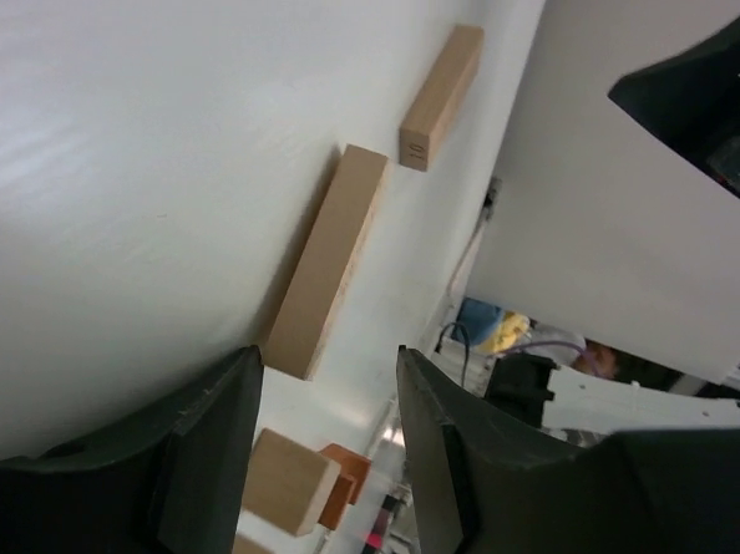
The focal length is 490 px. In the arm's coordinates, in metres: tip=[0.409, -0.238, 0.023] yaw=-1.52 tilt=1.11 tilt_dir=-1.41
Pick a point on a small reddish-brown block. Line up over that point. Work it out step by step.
Small reddish-brown block: pixel (354, 463)
Going straight down, the gripper lands at: (316, 353)
Offset right in the picture: about 0.055 m
Offset up in the picture: about -0.180 m
Picture right, in the arm's axes = (cos(yaw), sin(yaw)) = (cos(-1.52), sin(-1.52)) = (0.051, -0.999)
Picture up, in the arm's axes = (-sin(yaw), cos(yaw)) = (0.999, 0.051)
Move = offset right * picture right + offset up * picture up = 0.055 * (0.051, -0.999) + (-0.180) * (0.999, 0.051) = (-0.177, -0.064) m
Goal = tip + move = (0.409, -0.238) + (-0.177, -0.064) = (0.232, -0.302) m
Distance to move = sqrt((-0.177)^2 + (-0.064)^2) = 0.188 m
Already lined up (within 0.02 m)? 0.188 >= 0.02, so no
